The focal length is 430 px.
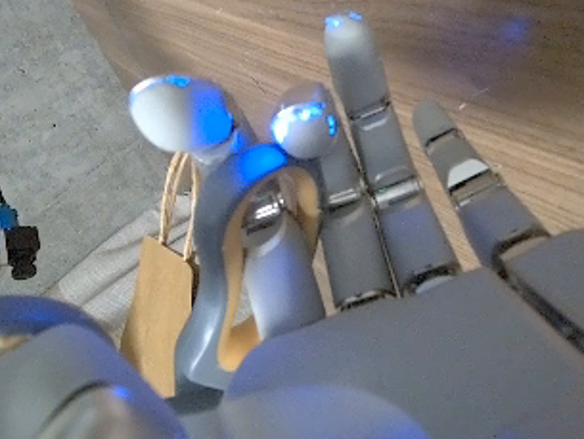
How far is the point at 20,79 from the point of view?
77.4 cm

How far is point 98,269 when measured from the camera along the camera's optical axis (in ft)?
3.137

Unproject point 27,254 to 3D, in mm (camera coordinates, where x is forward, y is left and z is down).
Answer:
(427, 257, 30)

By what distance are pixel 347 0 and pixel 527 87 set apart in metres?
0.107

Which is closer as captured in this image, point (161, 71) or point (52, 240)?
point (161, 71)

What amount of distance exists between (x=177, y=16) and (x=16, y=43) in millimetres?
489

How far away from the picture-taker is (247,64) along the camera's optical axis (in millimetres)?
377

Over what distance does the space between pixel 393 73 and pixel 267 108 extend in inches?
7.38

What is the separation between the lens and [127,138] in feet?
3.079

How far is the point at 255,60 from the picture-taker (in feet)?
1.185

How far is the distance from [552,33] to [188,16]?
0.346m

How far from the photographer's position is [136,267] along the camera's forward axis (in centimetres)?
93.1

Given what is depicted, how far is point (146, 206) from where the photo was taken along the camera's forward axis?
103.6 cm

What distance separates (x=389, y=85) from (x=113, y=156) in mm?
822

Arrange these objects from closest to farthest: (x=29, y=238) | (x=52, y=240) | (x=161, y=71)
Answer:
1. (x=29, y=238)
2. (x=161, y=71)
3. (x=52, y=240)

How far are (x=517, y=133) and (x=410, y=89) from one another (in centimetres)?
6.3

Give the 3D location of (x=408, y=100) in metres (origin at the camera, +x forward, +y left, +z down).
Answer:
(0.246, -0.069, -0.065)

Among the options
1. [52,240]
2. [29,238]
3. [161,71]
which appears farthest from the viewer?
[52,240]

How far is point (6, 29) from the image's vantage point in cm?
73.2

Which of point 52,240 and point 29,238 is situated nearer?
point 29,238

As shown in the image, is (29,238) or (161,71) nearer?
(29,238)

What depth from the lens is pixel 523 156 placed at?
0.678 ft

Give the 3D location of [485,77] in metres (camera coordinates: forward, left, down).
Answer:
(0.195, -0.091, -0.062)
